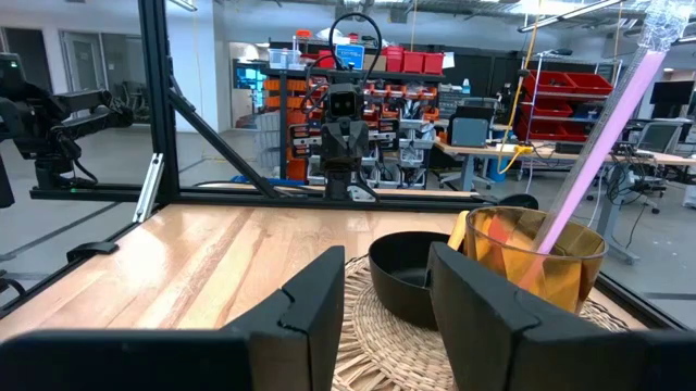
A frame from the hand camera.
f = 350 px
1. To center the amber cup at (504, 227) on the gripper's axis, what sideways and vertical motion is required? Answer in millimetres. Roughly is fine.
112 mm right; 65 mm down
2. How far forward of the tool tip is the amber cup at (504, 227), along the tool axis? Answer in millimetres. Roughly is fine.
156 mm
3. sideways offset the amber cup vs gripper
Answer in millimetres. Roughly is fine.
112 mm right
